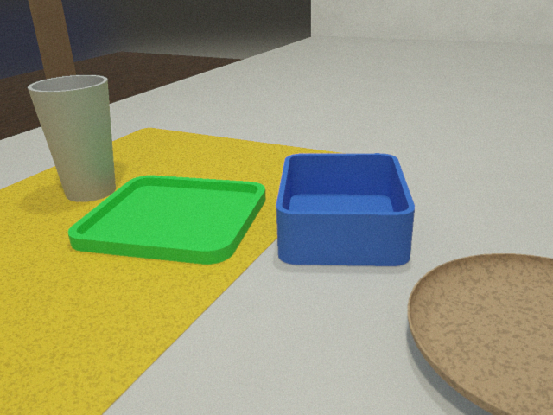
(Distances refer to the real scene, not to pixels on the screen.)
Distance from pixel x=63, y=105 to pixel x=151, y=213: 120 millimetres
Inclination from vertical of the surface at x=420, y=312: 52°
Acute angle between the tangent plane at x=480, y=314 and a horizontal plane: 0°
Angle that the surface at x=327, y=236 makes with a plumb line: 0°
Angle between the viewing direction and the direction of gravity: 64°
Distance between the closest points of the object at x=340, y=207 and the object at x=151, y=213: 19 millimetres
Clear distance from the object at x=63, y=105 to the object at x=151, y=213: 14 millimetres
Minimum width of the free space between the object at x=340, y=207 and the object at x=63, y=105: 170 millimetres
